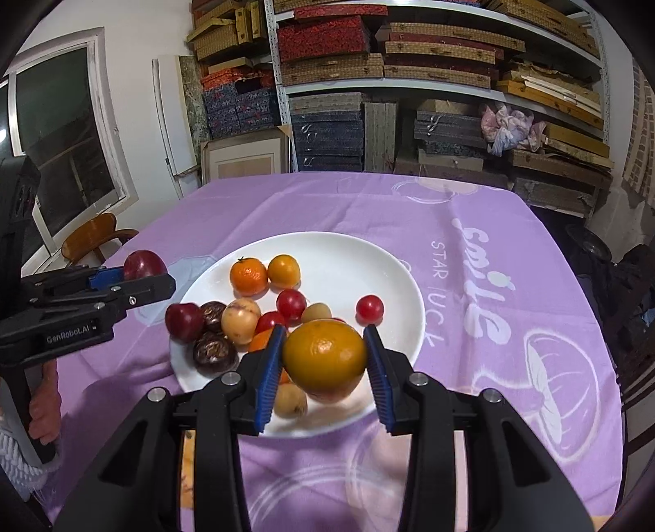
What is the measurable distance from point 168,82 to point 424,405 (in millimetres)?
1775

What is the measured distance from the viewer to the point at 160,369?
22.0cm

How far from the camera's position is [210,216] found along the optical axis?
1.714ft

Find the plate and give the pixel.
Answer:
(369, 262)

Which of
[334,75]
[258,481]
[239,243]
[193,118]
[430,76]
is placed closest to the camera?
[258,481]

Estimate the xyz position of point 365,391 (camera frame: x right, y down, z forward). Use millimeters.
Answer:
(33, 95, 178)

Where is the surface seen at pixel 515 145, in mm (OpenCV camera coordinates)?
(890, -574, 804)

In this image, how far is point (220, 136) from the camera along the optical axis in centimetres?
142.2

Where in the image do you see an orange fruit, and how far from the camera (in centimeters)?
[324, 355], 9.8 centimeters

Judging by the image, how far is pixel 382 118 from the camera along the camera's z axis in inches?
42.67

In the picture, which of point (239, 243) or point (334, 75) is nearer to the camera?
point (239, 243)

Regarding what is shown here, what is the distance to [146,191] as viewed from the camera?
114.7 cm

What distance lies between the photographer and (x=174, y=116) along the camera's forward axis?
1.131 metres

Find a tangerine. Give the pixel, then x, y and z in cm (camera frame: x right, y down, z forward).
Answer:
[248, 276], at (-8.4, 0.8, 27.1)

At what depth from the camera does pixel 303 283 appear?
0.987ft

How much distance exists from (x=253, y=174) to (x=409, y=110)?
3.106 feet

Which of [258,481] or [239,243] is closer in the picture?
[258,481]

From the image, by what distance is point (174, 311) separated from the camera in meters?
0.204

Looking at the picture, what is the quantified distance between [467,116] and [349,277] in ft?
3.929

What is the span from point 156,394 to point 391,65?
135.4cm
